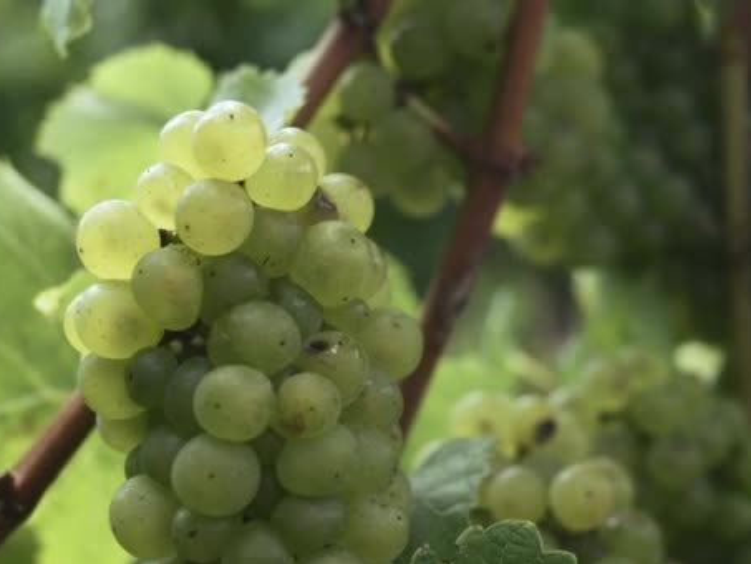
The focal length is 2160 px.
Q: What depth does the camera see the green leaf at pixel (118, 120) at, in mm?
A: 489
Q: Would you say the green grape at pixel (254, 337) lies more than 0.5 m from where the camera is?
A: No
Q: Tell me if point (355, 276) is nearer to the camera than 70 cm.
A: Yes
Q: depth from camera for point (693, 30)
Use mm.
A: 563
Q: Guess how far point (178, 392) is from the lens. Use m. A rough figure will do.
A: 0.34
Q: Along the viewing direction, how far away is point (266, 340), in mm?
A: 338
